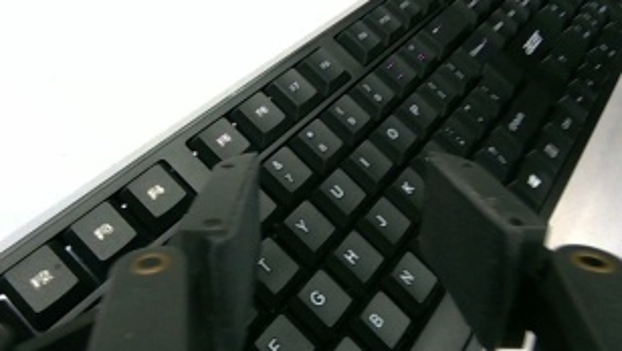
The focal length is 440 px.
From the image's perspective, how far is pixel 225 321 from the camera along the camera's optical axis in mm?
77

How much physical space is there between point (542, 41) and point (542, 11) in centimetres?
2.6

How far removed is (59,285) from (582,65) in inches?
10.80

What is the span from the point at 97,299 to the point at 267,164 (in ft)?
0.214

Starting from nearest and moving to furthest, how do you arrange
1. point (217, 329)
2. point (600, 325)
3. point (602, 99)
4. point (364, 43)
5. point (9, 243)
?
point (600, 325)
point (217, 329)
point (9, 243)
point (364, 43)
point (602, 99)

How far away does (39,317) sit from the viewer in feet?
0.368

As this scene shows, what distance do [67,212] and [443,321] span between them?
0.405 ft

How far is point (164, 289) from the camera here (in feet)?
0.210

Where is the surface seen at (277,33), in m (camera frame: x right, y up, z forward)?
(-0.016, 0.070, 0.212)

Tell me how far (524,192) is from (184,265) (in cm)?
16.1

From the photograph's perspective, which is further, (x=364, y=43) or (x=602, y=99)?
(x=602, y=99)

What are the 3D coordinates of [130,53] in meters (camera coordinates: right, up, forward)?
(-0.076, 0.051, 0.181)

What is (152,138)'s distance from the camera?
0.548ft

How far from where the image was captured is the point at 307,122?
0.551ft

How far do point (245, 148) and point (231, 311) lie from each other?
0.080 m

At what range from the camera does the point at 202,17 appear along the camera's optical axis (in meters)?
0.201

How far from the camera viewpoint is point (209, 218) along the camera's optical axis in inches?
3.08

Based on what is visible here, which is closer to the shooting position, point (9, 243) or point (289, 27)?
point (9, 243)

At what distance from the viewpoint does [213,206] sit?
8.2 cm

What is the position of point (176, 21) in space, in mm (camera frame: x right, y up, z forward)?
(-61, 70, 196)

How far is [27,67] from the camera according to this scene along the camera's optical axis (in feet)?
0.536

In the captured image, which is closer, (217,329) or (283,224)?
(217,329)

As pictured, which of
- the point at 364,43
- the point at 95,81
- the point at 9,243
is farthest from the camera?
the point at 364,43
